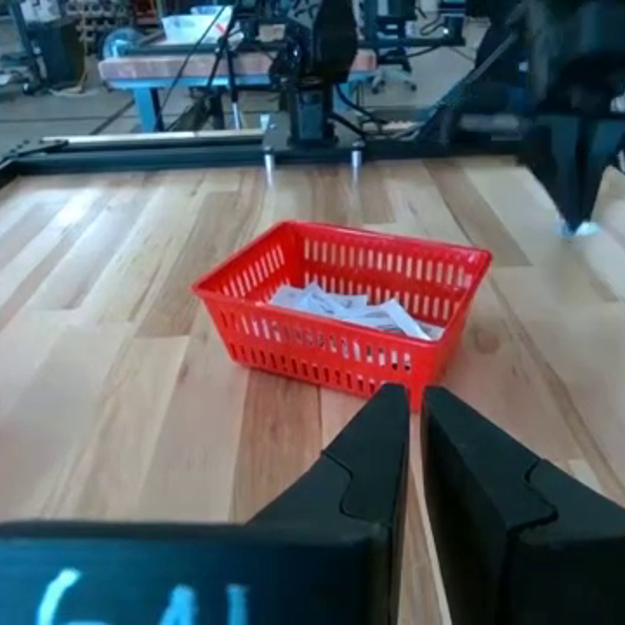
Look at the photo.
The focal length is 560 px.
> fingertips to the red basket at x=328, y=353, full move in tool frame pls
3.4 centimetres to the left / 6.7 centimetres down / 18.4 centimetres forward
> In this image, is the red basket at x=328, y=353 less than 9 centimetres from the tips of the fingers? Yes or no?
No
